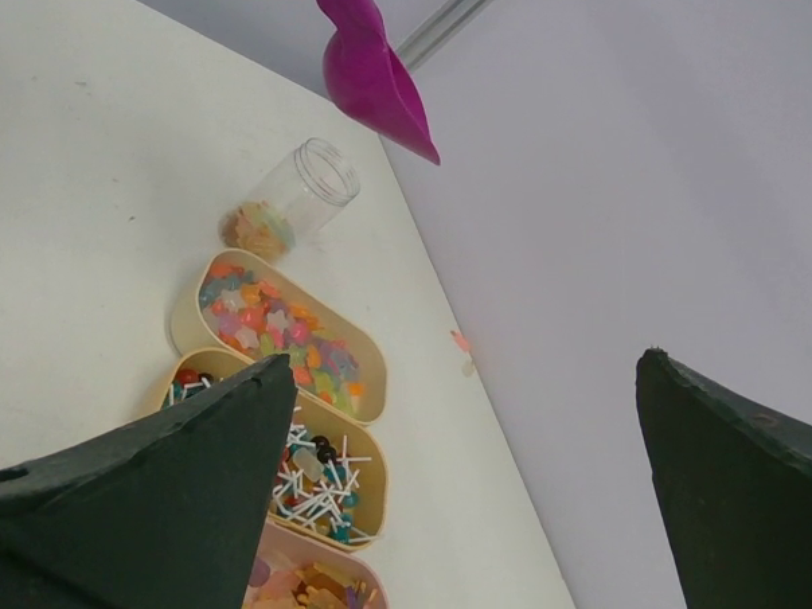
### Looking at the gripper, is the jar off to its left or its right?
Left

### How far ahead of the fingertips, along the approach axis, is the jar? No need to be exact.
~29 cm

### What is the lateral distance, with direction, from the gripper tips to the scoop? No need to be exact.
Left: 5 cm

### How far in front of the tool tip does the scoop sit along the gripper's pointing direction, ignoring sideways offset? No need to be exact.
~20 cm

